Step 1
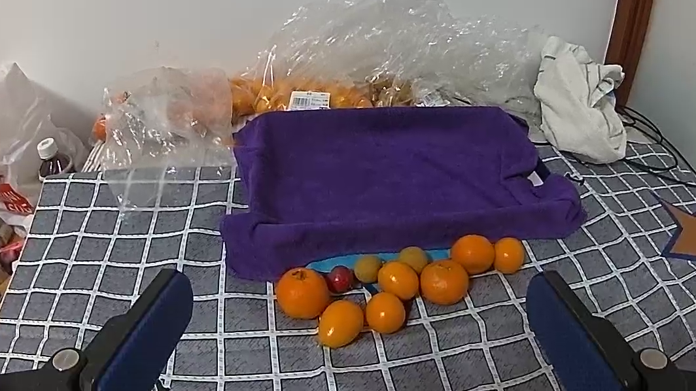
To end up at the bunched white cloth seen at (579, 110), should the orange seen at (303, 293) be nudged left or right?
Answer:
Right.
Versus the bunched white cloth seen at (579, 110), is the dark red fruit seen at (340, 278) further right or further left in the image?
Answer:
Left.
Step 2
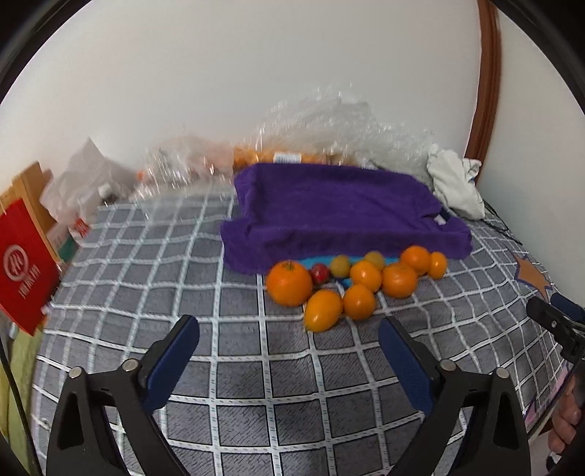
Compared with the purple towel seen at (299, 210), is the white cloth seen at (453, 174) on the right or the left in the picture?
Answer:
Right.
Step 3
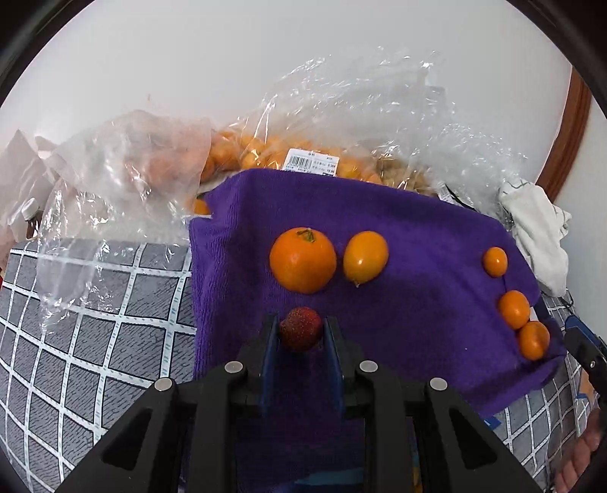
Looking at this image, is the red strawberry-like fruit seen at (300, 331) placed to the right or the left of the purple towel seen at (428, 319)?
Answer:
Left.
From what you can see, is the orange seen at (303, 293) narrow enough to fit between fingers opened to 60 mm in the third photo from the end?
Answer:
Yes.
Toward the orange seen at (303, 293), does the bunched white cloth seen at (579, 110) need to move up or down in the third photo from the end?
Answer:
Down.
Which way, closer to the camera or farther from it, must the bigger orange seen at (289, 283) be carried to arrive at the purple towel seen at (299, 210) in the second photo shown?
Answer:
Farther.
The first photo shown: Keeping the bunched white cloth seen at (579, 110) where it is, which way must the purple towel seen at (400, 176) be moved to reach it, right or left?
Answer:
Right.
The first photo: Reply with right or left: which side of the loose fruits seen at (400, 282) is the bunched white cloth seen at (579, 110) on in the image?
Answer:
Right.
